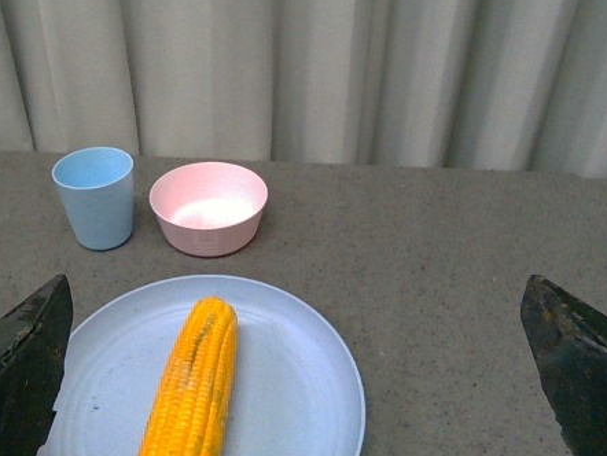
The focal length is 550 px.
Q: How far must I translate sideways so my jaws align with the corn at <180, 451> (metres)? Round it. Number only. Positive means right.
A: -0.04
Q: In the gripper's frame of reference, is the corn at <180, 451> up or down from the jaws' axis, and how much (metres)? Round it. Number only. Count up as positive.
A: -0.23
Q: How far in front of the tool tip does the corn at <180, 451> sit along the tool axis, ignoring sideways offset (metres)? Round it. Number only.
A: 0.11
